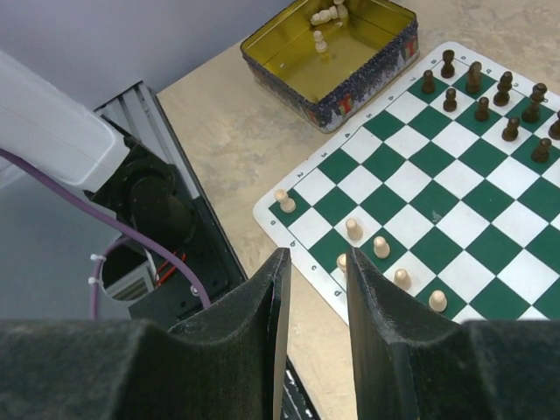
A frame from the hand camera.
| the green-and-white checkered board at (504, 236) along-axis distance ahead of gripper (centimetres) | 12.8 |
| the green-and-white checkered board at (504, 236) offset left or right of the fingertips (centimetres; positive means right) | 17.5 |
